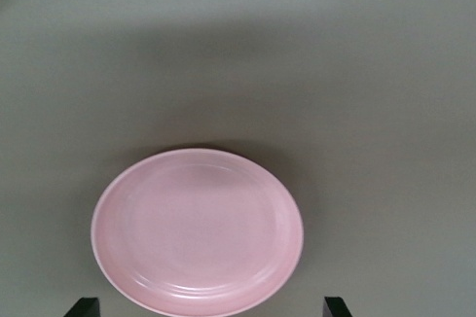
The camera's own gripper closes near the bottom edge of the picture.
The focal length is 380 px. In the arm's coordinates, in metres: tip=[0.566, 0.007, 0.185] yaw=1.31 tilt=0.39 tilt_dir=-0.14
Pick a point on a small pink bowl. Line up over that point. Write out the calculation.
Small pink bowl: pixel (198, 230)
Spot straight below the gripper: (213, 134)
Offset right in the picture ≈ -0.019 m
Offset up in the picture ≈ -0.100 m
Picture right, in the arm's axes = (cos(yaw), sin(yaw)) = (cos(1.31), sin(1.31)) = (0.258, 0.966)
Picture up, in the arm's axes = (-sin(yaw), cos(yaw)) = (-0.966, 0.258)
Move = offset right · picture right + offset up · picture up = -0.019 · (0.258, 0.966) + (-0.100) · (-0.966, 0.258) = (0.092, -0.044) m
Target = tip + move = (0.566, 0.007) + (0.092, -0.044) = (0.658, -0.037) m
Distance to move = √(0.092² + (-0.044)²) = 0.102 m
Lined up before moving (within 0.02 m)? 0.102 ≥ 0.02, so no
